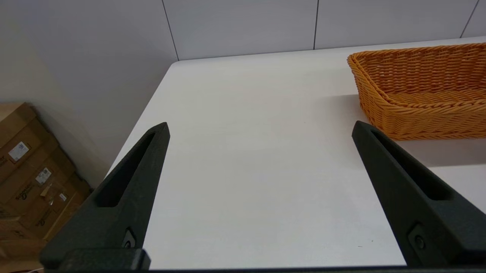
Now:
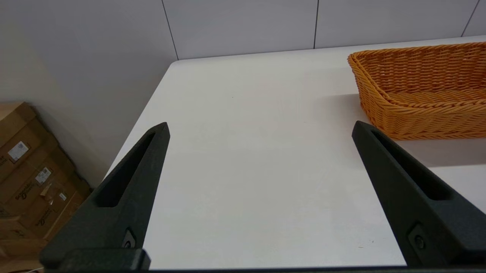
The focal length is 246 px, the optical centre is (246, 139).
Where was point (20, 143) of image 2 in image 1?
[21, 143]
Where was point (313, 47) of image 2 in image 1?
[313, 47]
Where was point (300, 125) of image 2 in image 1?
[299, 125]
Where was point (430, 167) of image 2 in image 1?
[430, 167]
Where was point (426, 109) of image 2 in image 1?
[425, 109]
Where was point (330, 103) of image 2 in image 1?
[329, 103]
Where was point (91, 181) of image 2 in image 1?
[91, 181]
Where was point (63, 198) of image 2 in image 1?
[64, 199]
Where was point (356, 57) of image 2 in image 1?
[355, 57]
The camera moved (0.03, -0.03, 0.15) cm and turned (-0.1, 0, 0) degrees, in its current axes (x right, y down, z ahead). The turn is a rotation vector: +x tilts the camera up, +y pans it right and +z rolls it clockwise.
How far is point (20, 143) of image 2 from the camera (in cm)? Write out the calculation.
Same point in image 1: (21, 143)
Lens distortion: small
Without the rotation = (21, 143) rotated by (0.1, 0, 0) degrees = (21, 143)
Disparity in x = 21 − 20 = 1 px, too small to triangulate
Depth by eye ≈ 76.5 cm
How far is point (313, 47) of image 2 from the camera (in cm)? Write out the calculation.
Same point in image 1: (313, 47)
Lens distortion: small
Without the rotation = (313, 47) rotated by (0.1, 0, 0) degrees = (313, 47)
Disparity in x = 313 − 313 = 0 px, too small to triangulate
Depth by eye ≈ 69.8 cm
